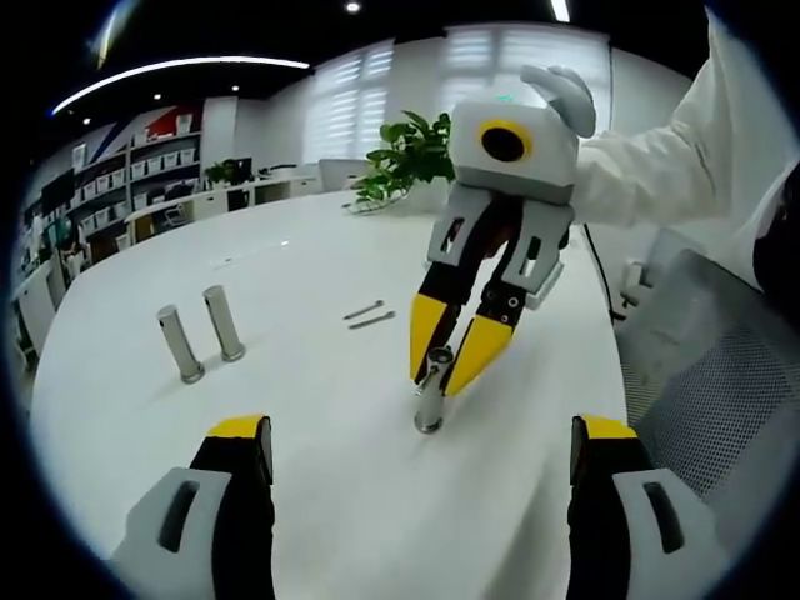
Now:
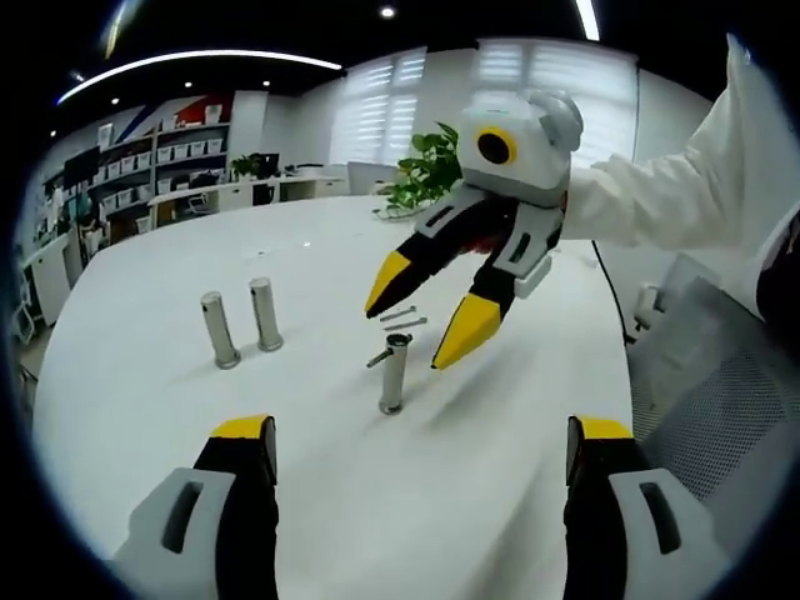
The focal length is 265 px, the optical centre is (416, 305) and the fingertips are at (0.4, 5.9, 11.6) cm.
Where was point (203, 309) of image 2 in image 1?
[161, 324]
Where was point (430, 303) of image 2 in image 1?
[399, 296]
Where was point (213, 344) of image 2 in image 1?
[175, 359]
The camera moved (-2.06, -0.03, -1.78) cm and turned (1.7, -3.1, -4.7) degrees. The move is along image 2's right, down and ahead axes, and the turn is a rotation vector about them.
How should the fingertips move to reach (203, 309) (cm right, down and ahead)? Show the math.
Match in image 1: (161, 324)
Lens distortion: too large to triangulate
Depth ≈ 15.6 cm
Right of the camera ≈ -16.4 cm
Down from the camera ≈ 0.4 cm
From the fingertips = (right, down, depth) − fingertips = (-16.4, 0.4, 15.6) − (0.4, 5.9, 11.6) = (-16.8, -5.5, 4.0) cm
Between the fingers? no
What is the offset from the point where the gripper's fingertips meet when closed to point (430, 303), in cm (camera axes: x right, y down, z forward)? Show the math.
Match in image 1: (399, 296)
Lens distortion: small
Corrected for the turn = (399, 296) rotated by (-1.7, 3.1, 4.7) degrees = (414, 303)
Disparity in x = 414 − 430 = -16 px
Pixels from centre = 414 − 416 = -2 px
Depth = (focal length × move right − pixels from centre × move ahead) ÷ disparity = (265 × (-2.06) − (-2) × (-1.78)) ÷ (-16) = (-545.9 − 3.56) ÷ (-16) = -549.46 ÷ (-16) = 34.3 cm
Right of the camera = (x − centre x) × depth ÷ focal length = (430 − 416) × 34.3 ÷ 265 = 1.8 cm
Down from the camera = (y − centre y) × depth ÷ focal length = (303 − 305) × 34.3 ÷ 265 = -0.3 cm
From the fingertips = (right, down, depth) − fingertips = (1.8, -0.3, 34.3) − (0.4, 5.9, 11.6) = (1.4, -6.2, 22.7) cm
Between the fingers? no
